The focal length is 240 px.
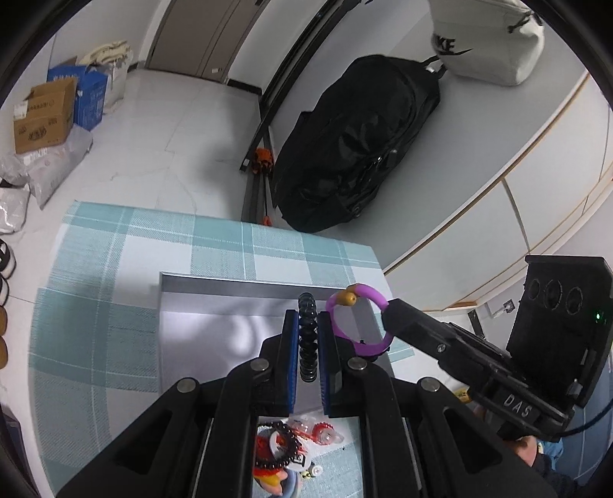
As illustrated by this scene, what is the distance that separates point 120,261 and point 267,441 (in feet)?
0.666

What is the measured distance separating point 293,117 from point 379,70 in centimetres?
78.1

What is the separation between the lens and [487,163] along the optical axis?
0.282 metres

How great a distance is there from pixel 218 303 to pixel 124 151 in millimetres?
1038

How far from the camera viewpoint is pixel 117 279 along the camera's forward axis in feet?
0.529

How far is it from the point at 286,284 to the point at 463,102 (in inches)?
18.69

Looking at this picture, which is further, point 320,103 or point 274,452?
point 320,103

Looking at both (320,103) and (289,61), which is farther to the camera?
(289,61)

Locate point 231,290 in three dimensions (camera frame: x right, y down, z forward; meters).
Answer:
(-0.056, 0.022, 0.172)

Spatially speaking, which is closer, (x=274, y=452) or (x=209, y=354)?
(x=274, y=452)

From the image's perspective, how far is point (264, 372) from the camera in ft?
0.239

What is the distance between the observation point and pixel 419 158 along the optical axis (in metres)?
0.409

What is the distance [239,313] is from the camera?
20.6cm

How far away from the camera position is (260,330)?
0.700ft

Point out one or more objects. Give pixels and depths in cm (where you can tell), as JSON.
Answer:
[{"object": "purple bracelet", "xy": [358, 326]}, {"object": "open grey box", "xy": [215, 330], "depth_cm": 19.1}, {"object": "teal checked cloth", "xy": [100, 291]}, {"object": "black bead bracelet", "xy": [307, 337]}, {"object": "black bag", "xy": [353, 146], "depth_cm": 37.9}]

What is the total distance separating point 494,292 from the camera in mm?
1301

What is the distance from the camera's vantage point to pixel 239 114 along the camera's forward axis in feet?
4.609

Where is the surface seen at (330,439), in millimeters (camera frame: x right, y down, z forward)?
(23, 164, 171)
